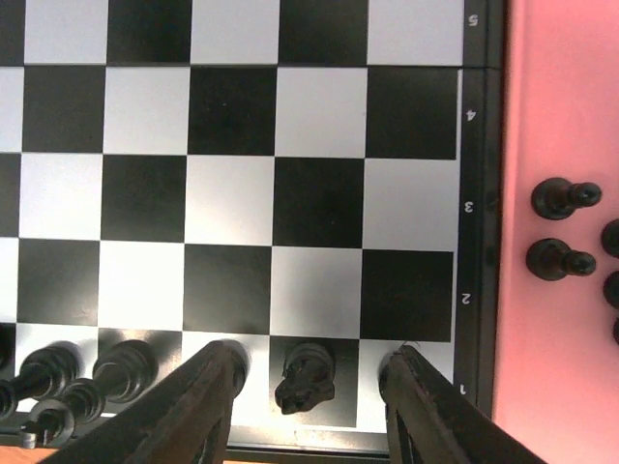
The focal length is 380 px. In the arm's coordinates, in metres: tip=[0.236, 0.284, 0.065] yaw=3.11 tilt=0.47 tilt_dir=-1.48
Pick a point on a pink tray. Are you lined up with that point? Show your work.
Pink tray: at (557, 352)
Spot straight below the gripper: (321, 329)
Gap right in the picture ≈ 0.088 m
Gap up in the picture ≈ -0.009 m
Picture right, in the arm's axes = (cos(yaw), sin(yaw)) = (cos(3.11), sin(3.11)) = (-1.000, 0.032)
Picture up, in the arm's axes = (-sin(yaw), cos(yaw)) = (-0.032, -1.000)
Move = gap right × picture right + gap up × picture up = 0.088 × (-1.000, 0.032) + (-0.009) × (-0.032, -1.000) = (-0.088, 0.012) m
New position = tip + move = (0.236, 0.284) + (-0.088, 0.012) = (0.148, 0.296) m
Distance to move = √((-0.088)² + 0.012²) = 0.089 m
Lined up (within 0.02 m)? 0.089 ≥ 0.02, so no
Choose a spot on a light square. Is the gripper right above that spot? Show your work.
Light square: at (321, 101)
Spot straight below the gripper: (321, 329)
Gap right in the picture ≈ -0.001 m
Gap up in the picture ≈ 0.080 m
Picture right, in the arm's axes = (cos(yaw), sin(yaw)) = (cos(3.11), sin(3.11)) = (-1.000, 0.032)
Picture up, in the arm's axes = (-sin(yaw), cos(yaw)) = (-0.032, -1.000)
Move = gap right × picture right + gap up × picture up = -0.001 × (-1.000, 0.032) + 0.080 × (-0.032, -1.000) = (-0.002, -0.080) m
New position = tip + move = (0.236, 0.284) + (-0.002, -0.080) = (0.234, 0.204) m
Distance to move = √((-0.002)² + (-0.080)²) = 0.080 m
Lined up (within 0.02 m)? 0.080 ≥ 0.02, so no
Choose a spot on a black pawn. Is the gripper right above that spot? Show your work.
Black pawn: at (551, 260)
Spot straight below the gripper: (321, 329)
Gap right in the picture ≈ 0.080 m
Gap up in the picture ≈ 0.026 m
Picture right, in the arm's axes = (cos(yaw), sin(yaw)) = (cos(3.11), sin(3.11)) = (-1.000, 0.032)
Picture up, in the arm's axes = (-sin(yaw), cos(yaw)) = (-0.032, -1.000)
Move = gap right × picture right + gap up × picture up = 0.080 × (-1.000, 0.032) + 0.026 × (-0.032, -1.000) = (-0.081, -0.023) m
New position = tip + move = (0.236, 0.284) + (-0.081, -0.023) = (0.155, 0.261) m
Distance to move = √((-0.081)² + (-0.023)²) = 0.084 m
Lined up (within 0.02 m)? 0.084 ≥ 0.02, so no
